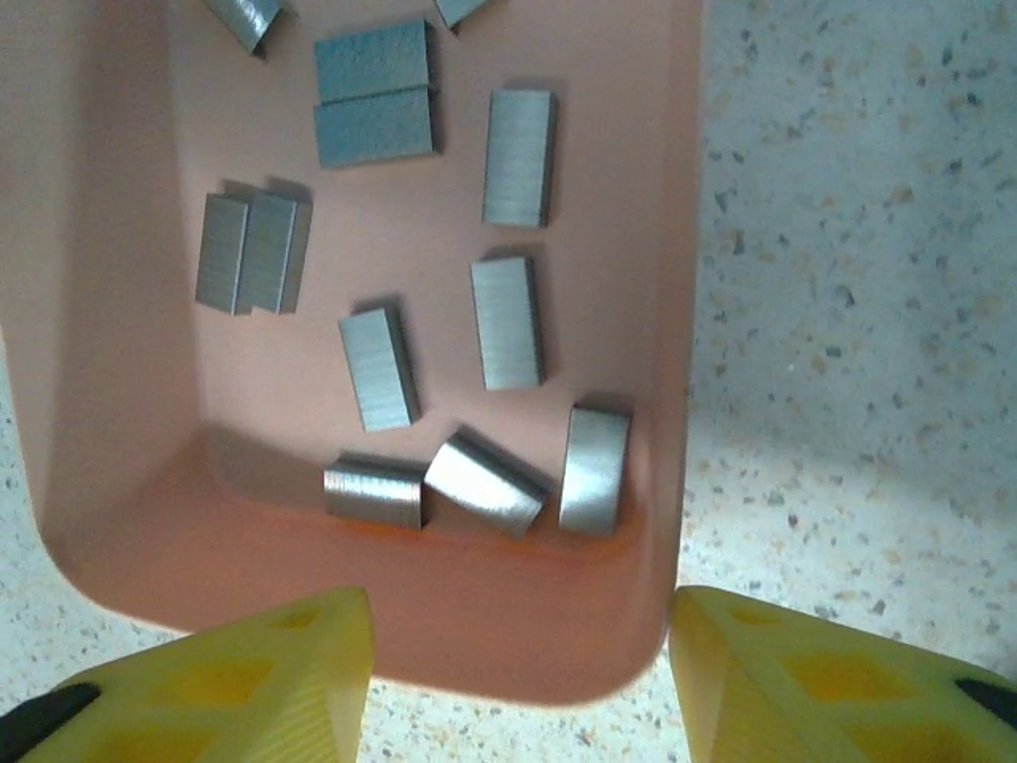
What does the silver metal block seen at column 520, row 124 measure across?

13 mm

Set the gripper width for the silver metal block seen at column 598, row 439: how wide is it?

12 mm

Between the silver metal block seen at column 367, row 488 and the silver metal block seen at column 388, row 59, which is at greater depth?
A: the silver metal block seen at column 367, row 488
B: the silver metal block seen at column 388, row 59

A: the silver metal block seen at column 367, row 488

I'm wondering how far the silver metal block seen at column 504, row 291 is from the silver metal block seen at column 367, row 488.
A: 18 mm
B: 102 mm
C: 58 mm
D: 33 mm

C: 58 mm

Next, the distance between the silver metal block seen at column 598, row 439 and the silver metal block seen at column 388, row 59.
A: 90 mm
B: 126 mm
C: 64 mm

A: 90 mm

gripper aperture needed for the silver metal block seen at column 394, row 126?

13 mm

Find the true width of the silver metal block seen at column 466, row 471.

14 mm

